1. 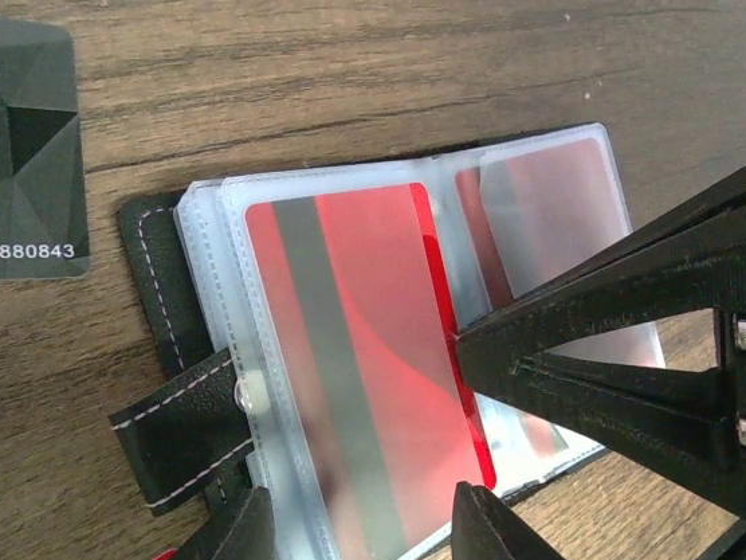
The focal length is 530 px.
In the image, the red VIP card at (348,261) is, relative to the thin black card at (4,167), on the right.
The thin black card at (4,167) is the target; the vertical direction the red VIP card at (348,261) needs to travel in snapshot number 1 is up.
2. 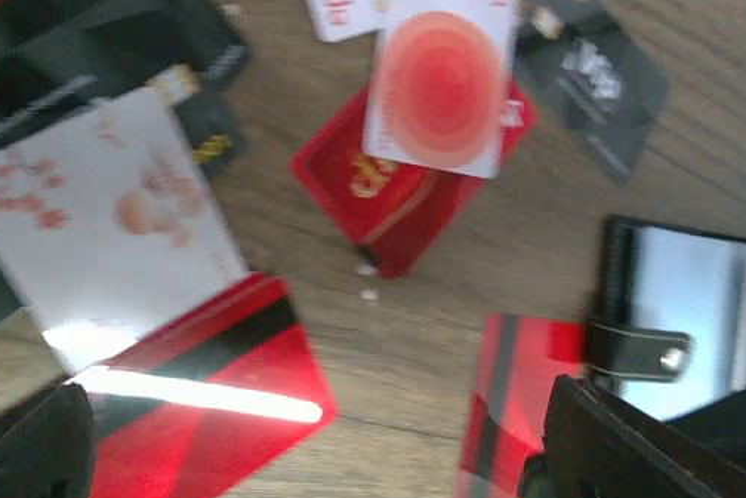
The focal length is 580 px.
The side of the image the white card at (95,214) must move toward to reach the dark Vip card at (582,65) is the right.
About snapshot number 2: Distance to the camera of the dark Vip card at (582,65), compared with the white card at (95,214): farther.
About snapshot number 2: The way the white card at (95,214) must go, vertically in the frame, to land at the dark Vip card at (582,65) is up.
